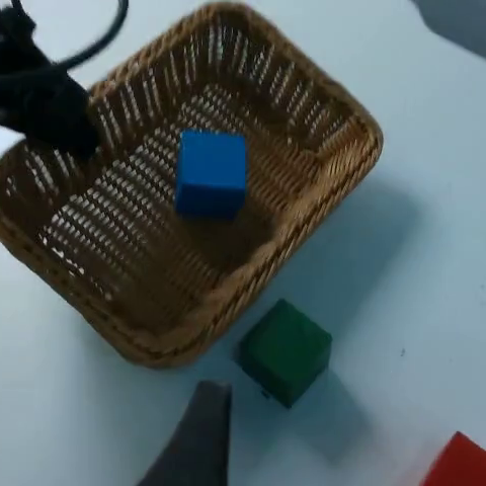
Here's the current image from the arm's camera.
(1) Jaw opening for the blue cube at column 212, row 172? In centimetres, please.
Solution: Approximately 5.7 centimetres.
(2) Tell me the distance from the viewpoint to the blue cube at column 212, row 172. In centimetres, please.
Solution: Approximately 50.4 centimetres.
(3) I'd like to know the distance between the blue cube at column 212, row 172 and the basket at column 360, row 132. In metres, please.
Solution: Approximately 0.131 metres.
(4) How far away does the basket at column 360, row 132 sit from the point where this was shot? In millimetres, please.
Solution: Approximately 521 millimetres.
